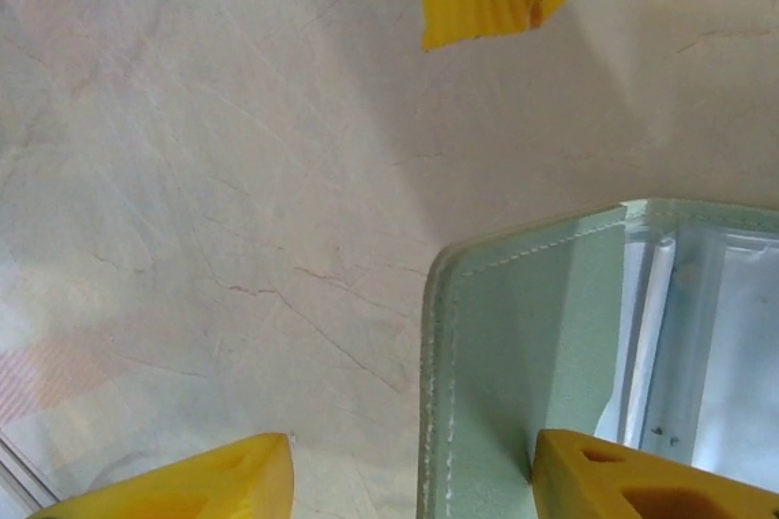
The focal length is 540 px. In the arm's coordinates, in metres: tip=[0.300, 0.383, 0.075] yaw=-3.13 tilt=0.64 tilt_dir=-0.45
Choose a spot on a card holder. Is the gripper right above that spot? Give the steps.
Card holder: at (511, 353)
Spot straight below the gripper: (537, 353)
Offset right in the image ≈ 0.015 m (measured parallel to the ground, though from here the point appears left of the landing spot)
Offset up in the image ≈ 0.021 m
Image right, in the arm's axes = (cos(yaw), sin(yaw)) = (cos(-3.13), sin(-3.13)) = (-1.000, -0.012)
Image up, in the arm's axes = (-sin(yaw), cos(yaw)) = (0.012, -1.000)
Move = offset right × image right + offset up × image up = 0.015 × (-1.000, -0.012) + 0.021 × (0.012, -1.000) = (-0.015, -0.021) m
Goal = tip + move = (0.300, 0.383) + (-0.015, -0.021) = (0.285, 0.362) m
Length of the move = √((-0.015)² + (-0.021)²) = 0.026 m
Lined up (within 0.02 m)? 0.026 ≥ 0.02, so no
